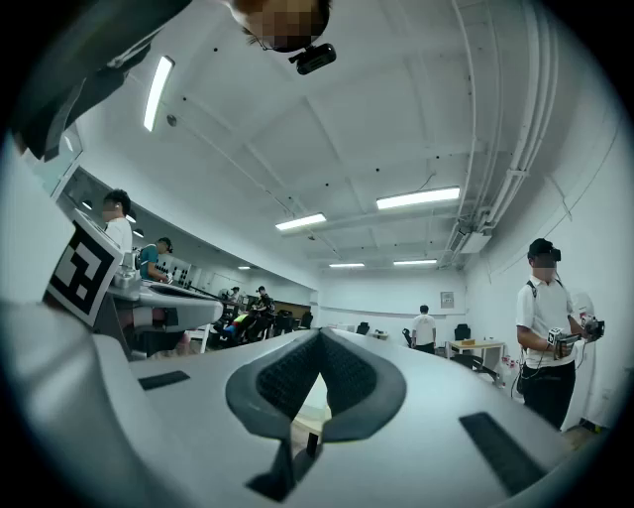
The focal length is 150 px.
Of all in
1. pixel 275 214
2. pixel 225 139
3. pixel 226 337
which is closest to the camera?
pixel 225 139

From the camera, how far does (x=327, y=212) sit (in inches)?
148.47

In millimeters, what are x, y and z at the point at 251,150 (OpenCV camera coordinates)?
(-1300, -1986, 2348)

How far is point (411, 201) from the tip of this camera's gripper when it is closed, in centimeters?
238.1

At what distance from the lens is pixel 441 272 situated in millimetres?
4379

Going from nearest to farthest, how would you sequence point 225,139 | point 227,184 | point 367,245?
point 225,139
point 227,184
point 367,245

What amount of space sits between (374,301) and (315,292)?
8.601 ft

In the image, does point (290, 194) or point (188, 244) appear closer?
point (290, 194)

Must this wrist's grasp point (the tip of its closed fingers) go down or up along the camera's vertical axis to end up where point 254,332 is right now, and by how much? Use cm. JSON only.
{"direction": "down", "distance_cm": 163.8}

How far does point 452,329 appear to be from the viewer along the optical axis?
11.586 feet

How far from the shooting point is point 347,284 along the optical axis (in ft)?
19.94

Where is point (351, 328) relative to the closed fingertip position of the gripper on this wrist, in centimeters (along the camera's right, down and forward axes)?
(67.9, 153.0, 290.5)

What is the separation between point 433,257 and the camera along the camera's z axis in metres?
4.00

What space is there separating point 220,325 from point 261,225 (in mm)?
2873

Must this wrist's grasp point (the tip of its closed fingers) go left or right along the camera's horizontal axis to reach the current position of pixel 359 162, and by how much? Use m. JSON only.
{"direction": "right", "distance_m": 0.706}

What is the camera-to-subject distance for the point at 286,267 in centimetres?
507.1

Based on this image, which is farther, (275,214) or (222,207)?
(275,214)

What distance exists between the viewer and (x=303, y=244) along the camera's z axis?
5429mm

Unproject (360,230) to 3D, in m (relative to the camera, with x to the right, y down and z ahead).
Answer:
(1.130, -0.697, 4.114)

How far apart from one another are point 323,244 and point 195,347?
4.50 m

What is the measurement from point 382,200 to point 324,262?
4.38 meters

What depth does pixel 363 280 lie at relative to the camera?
5797mm

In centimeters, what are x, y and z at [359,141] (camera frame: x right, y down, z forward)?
(63.2, -184.5, 204.4)

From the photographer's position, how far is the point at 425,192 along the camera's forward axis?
1.70 meters

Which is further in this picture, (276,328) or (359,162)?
(276,328)

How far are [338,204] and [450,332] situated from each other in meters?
5.19

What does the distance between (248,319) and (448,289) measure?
5.90 m
